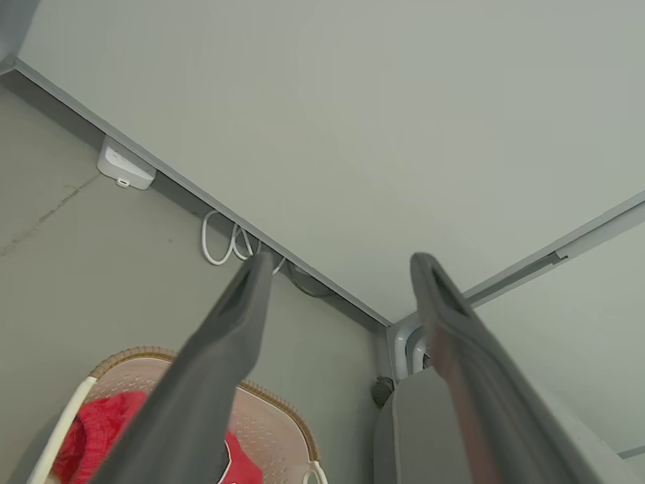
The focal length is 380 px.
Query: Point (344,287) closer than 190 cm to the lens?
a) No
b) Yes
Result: b
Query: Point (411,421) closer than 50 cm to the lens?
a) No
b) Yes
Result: a
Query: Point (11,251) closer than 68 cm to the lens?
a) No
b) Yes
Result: b
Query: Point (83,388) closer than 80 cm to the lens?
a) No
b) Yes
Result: b
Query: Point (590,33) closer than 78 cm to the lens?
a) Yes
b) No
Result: a
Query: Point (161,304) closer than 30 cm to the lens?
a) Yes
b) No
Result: b
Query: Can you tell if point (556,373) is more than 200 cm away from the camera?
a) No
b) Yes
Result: a
